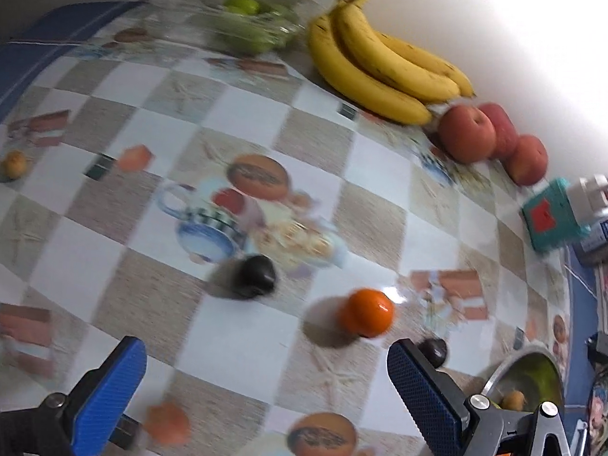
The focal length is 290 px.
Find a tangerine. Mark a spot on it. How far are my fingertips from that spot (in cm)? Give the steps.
Where the fingertips would meet: at (263, 328), depth: about 13.1 cm
Tangerine: at (368, 313), depth: about 17.0 cm
Forward = object depth - fingertip depth = 17.0 - 13.1 = 3.9 cm
Right of the fingertips: about 6.5 cm
Down from the fingertips: about 0.3 cm
Distance = sqrt(forward^2 + right^2 + down^2) = sqrt(3.9^2 + 6.5^2 + 0.3^2) = 7.6 cm
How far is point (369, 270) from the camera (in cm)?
21.5
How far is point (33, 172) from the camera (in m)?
0.20
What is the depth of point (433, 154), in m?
0.27
